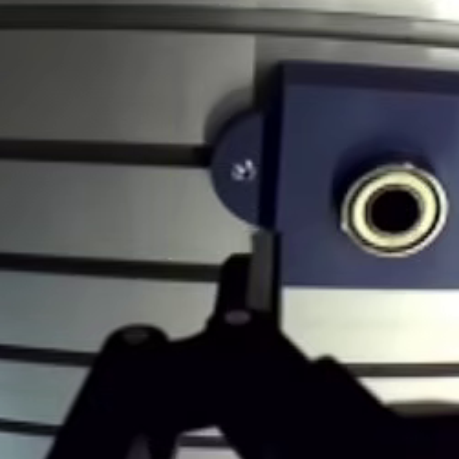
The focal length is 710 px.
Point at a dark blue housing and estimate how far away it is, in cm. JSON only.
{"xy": [390, 119], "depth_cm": 21.8}
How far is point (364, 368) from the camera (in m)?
0.302
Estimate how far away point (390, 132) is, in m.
0.220
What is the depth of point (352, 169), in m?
0.225
